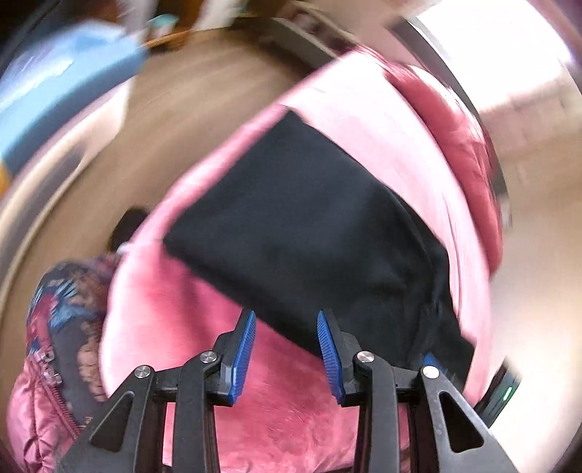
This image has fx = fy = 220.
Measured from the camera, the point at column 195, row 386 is 2.4 inches away.
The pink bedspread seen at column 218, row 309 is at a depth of 6.0 inches.
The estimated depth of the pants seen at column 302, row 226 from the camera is 7.8 inches.
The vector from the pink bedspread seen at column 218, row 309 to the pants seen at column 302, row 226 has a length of 4.0 inches.
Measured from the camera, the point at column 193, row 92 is 26.8 inches away.
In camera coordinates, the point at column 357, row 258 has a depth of 8.7 inches.
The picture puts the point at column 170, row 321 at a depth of 5.4 inches.
